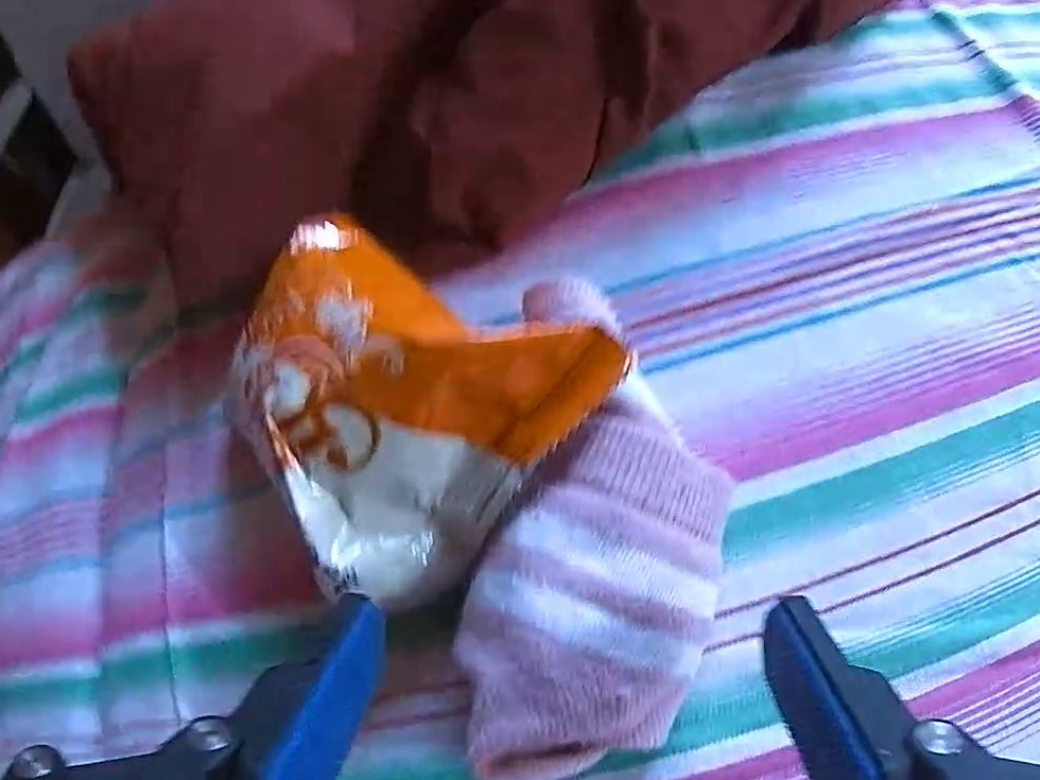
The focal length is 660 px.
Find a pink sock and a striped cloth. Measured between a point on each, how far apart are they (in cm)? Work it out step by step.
Pink sock: pixel (589, 607), depth ≈ 12.4 cm
Striped cloth: pixel (1008, 287), depth ≈ 16.3 cm
Difference across the image ≈ 15.1 cm
Depth difference = 16.3 - 12.4 = 3.9 cm
Total distance = √(difference across the image² + depth difference²) = √(15.1² + 3.9²) = 15.6 cm
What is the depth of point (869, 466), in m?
0.155
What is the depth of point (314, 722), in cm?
8.0
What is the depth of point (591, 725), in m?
0.122
